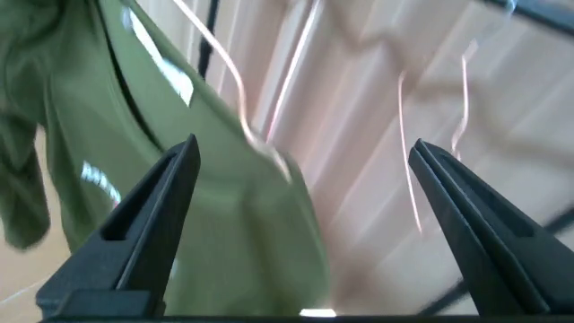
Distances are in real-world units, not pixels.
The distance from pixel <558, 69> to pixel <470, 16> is 16.7 cm.
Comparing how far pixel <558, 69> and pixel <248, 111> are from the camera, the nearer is pixel <558, 69>.
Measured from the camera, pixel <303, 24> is 66.3 cm away.
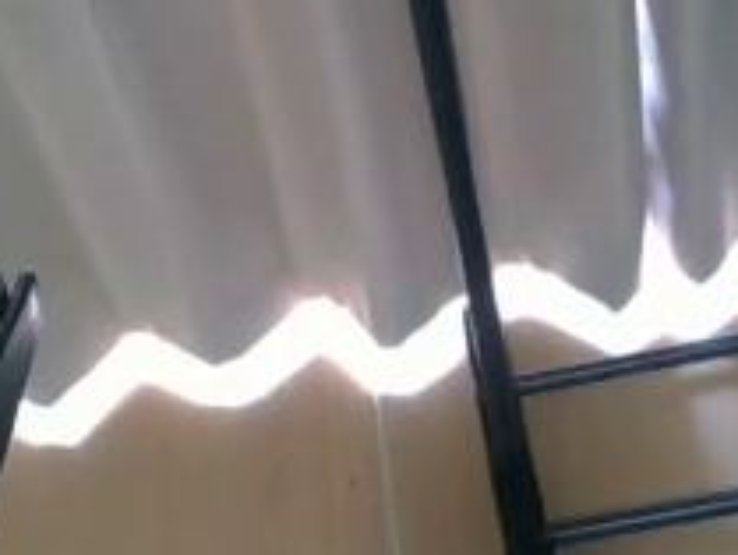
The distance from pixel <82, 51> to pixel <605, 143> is 42.2 cm.
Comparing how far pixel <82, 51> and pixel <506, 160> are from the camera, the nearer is pixel <82, 51>.
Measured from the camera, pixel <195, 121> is 94.8 cm away.
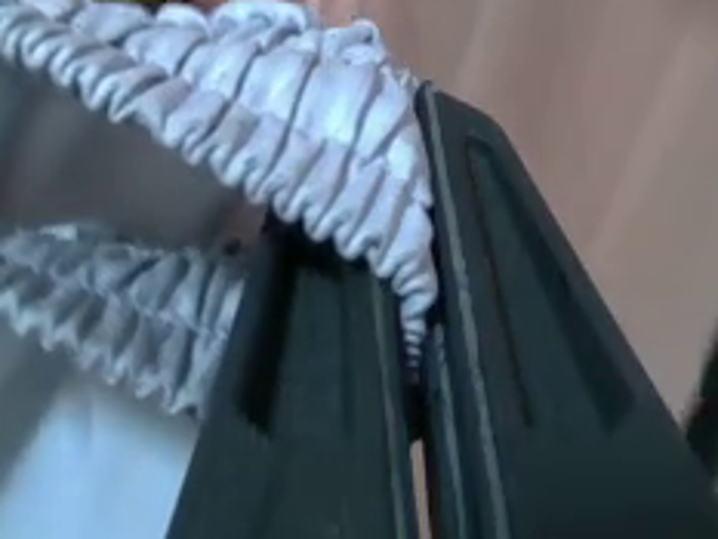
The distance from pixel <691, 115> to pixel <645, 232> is 8.2 cm.
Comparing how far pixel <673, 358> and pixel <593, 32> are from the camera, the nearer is pixel <593, 32>.
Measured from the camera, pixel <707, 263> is 62.7 cm away.
